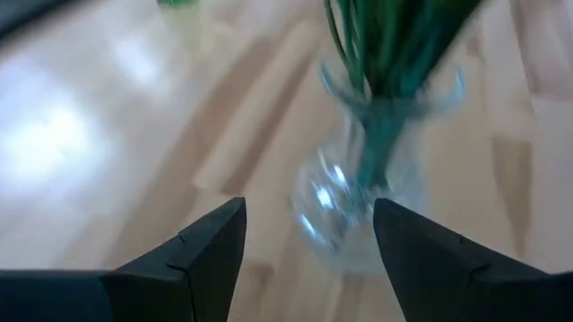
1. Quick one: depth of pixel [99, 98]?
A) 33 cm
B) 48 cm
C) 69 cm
A
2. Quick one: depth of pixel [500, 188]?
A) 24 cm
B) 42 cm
A
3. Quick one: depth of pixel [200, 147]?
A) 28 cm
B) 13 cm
A
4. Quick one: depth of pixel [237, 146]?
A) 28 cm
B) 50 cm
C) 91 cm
A
